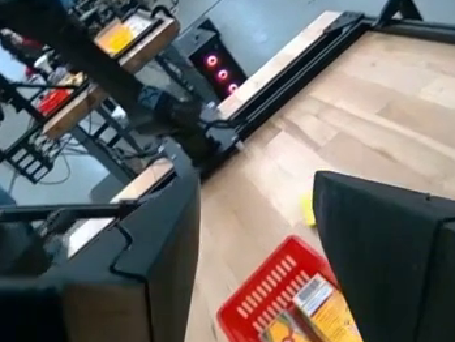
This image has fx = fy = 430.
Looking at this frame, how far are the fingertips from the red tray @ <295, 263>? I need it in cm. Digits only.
35.0
